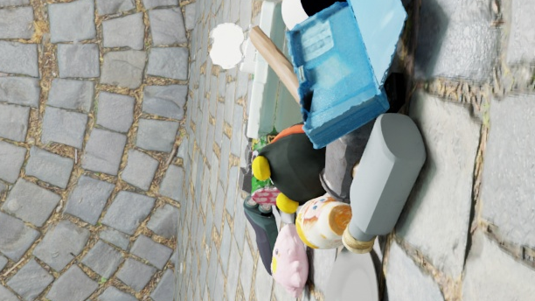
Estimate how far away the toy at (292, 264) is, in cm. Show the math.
Edges: (290, 223), (290, 294)
Physical size parallel to the image plane ~ 10.2 cm
Size in pixels = 294 - 223 = 71 px
Focal length ~ 800 px
Distance from the camera = focal length * physical size / size in pixels = 800 * 10.2 / 71 = 114.9 cm
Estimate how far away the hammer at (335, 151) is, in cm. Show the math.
Edges: (257, 26), (343, 201)
Physical size parallel to the image plane ~ 23.5 cm
Size in pixels = sqrt((343 - 257)**2 + (201 - 26)**2) = 195 px
Distance from the camera = focal length * physical size / size in pixels = 800 * 23.5 / 195 = 96.4 cm
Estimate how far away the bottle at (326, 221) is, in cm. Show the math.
Edges: (295, 221), (349, 221)
Physical size parallel to the image plane ~ 6.4 cm
Size in pixels = 349 - 295 = 54 px
Distance from the camera = focal length * physical size / size in pixels = 800 * 6.4 / 54 = 94.8 cm
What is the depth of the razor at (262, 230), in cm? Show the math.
Edges: (245, 199), (271, 272)
Physical size parallel to the image plane ~ 12.5 cm
Size in pixels = sqrt((271 - 245)**2 + (272 - 199)**2) = 77 px
Distance from the camera = focal length * physical size / size in pixels = 800 * 12.5 / 77 = 129.9 cm
